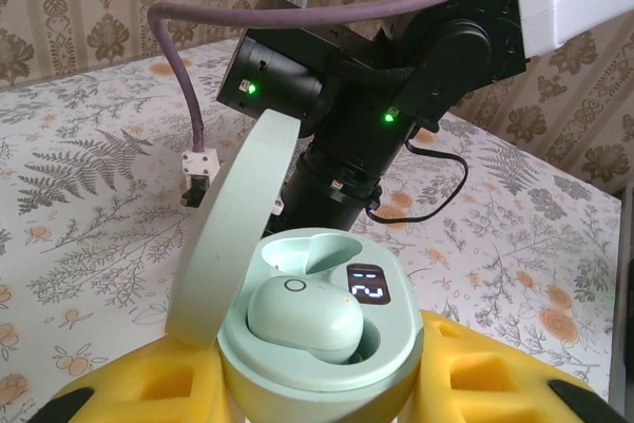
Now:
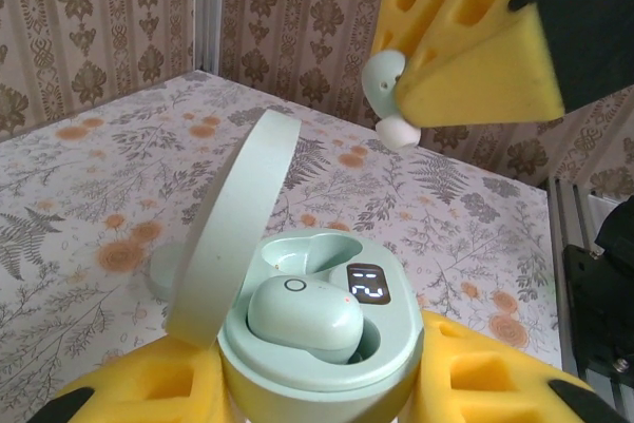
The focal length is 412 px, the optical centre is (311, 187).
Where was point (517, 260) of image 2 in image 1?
[578, 260]
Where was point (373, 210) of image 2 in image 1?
[438, 187]
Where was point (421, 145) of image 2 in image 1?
[494, 133]
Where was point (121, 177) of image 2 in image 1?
[205, 116]
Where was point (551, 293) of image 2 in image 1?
[609, 299]
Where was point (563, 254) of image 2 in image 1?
[629, 265]
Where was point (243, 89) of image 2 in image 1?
hidden
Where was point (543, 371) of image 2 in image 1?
on the gripper
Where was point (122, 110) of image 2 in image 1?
[209, 55]
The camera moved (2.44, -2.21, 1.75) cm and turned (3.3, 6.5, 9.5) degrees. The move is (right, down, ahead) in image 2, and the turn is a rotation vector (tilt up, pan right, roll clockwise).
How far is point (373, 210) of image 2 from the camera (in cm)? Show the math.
In image 1: (438, 187)
Lens distortion: small
With the camera's turn undone = (438, 187) rotated by (-3.3, -6.5, -9.5) degrees = (389, 194)
Parallax in x = 389 − 373 = 16 px
Pixels from centre = 389 − 311 = 78 px
Depth = (focal length × move right − pixels from centre × move ahead) / parallax = (412 × 2.44 − 78 × 1.75) / 16 = (1005.28 − 136.5) / 16 = 868.78 / 16 = 54.3 cm
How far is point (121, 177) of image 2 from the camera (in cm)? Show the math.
In image 1: (205, 116)
Lens distortion: small
With the camera's turn undone = (205, 116) rotated by (-3.3, -6.5, -9.5) degrees = (146, 161)
Parallax in x = 146 − 121 = 25 px
Pixels from centre = 146 − 311 = -165 px
Depth = (focal length × move right − pixels from centre × move ahead) / parallax = (412 × 2.44 − (-165) × 1.75) / 25 = (1005.28 − (-288.75)) / 25 = 1294.03 / 25 = 51.8 cm
